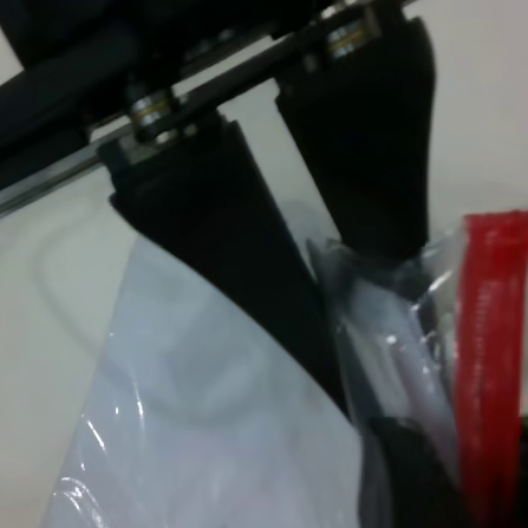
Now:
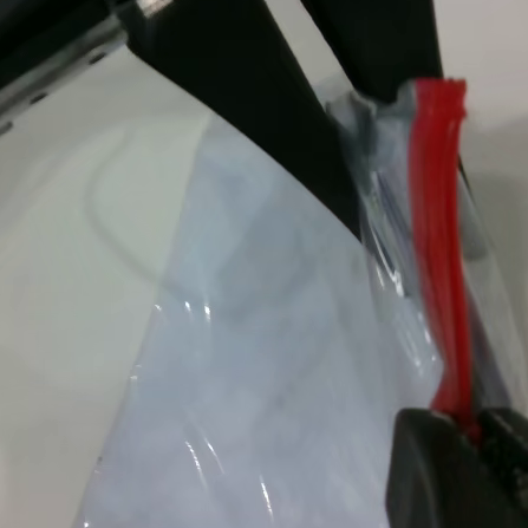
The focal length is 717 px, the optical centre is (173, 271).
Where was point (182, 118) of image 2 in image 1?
hidden
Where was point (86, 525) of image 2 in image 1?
out of view
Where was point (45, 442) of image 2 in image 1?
out of view
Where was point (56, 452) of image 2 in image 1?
out of view
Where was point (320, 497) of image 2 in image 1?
out of view
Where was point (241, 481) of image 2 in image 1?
out of view
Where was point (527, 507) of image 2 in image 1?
on the gripper
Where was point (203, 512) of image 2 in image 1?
out of view
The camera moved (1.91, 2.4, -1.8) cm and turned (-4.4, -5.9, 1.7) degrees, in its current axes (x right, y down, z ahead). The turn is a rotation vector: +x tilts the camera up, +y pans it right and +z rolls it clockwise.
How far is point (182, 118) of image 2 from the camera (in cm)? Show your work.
In image 1: hidden, so can't triangulate
Estimated depth ≈ 34.4 cm
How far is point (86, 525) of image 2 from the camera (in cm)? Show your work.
In image 1: out of view, so can't triangulate
Estimated depth ≈ 29.4 cm
